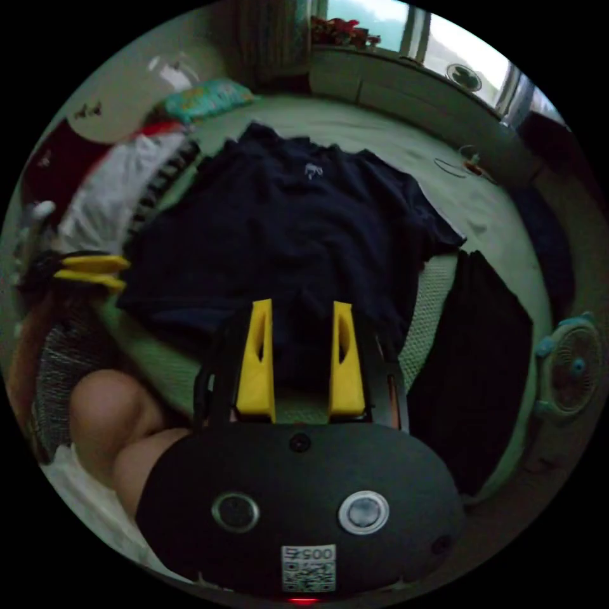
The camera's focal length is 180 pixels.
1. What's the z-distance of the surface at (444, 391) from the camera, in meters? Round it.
Close to 0.18m.
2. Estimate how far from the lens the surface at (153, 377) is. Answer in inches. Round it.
Around 8in.
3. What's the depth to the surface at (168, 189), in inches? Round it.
I'd say 12in.
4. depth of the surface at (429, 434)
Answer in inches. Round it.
6in from the camera.
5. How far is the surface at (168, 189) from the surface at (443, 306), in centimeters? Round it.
Roughly 67cm in a straight line.
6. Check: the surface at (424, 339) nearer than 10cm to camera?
No
